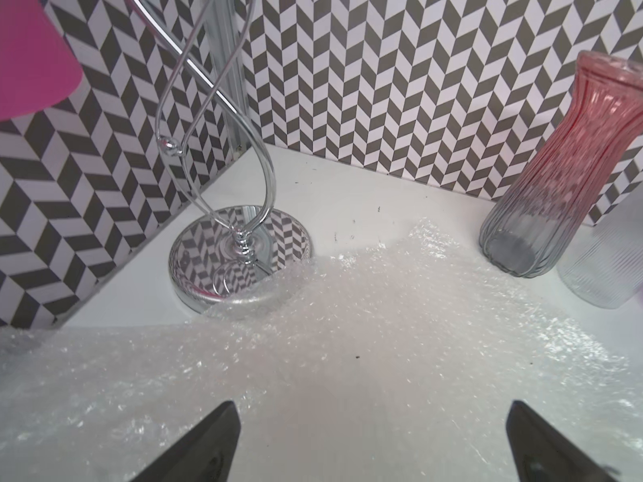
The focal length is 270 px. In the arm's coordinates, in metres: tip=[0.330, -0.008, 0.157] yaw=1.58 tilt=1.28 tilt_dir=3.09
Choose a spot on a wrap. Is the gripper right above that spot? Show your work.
Wrap: pixel (368, 325)
Where the gripper would land: (312, 472)
Gap right in the image ≈ 0.047 m
Gap up in the image ≈ 0.112 m
Image right, in the arm's axes = (cos(yaw), sin(yaw)) = (cos(1.58), sin(1.58)) = (-0.009, 1.000)
Image up, in the arm's axes = (-sin(yaw), cos(yaw)) = (-1.000, -0.009)
Move = gap right × image right + gap up × image up = 0.047 × (-0.009, 1.000) + 0.112 × (-1.000, -0.009) = (-0.112, 0.046) m
Target = tip + move = (0.330, -0.008) + (-0.112, 0.046) = (0.218, 0.038) m
Length of the move = √((-0.112)² + 0.046²) = 0.121 m
Lined up (within 0.02 m)? 0.121 ≥ 0.02, so no
